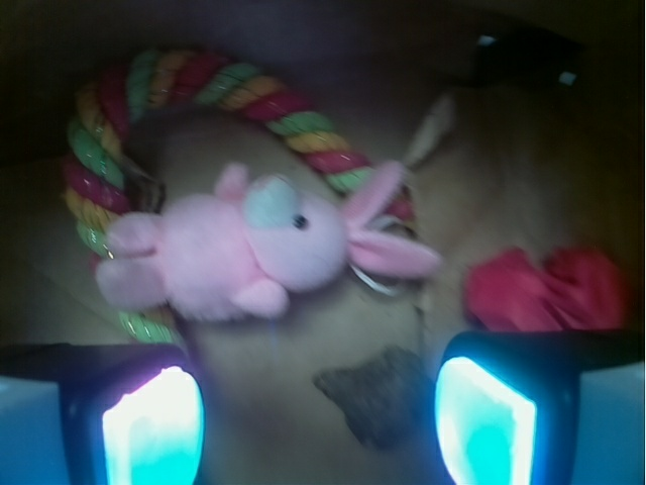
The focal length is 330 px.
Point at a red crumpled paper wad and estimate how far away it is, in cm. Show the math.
Pixel: (545, 287)
Endpoints: (464, 291), (624, 288)
Apparent size = √((624 - 464)² + (291 - 288)²) = 160 px
True size ≈ 5.0 cm
Depth = focal length × true size / apparent size = 330 × 5.0 / 160 = 10.3 cm
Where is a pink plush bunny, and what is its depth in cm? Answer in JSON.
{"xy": [247, 249], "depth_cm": 10.6}
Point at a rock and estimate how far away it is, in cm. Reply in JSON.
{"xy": [380, 396], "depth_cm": 12.0}
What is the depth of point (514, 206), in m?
0.14
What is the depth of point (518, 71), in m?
0.13
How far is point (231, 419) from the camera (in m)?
0.13
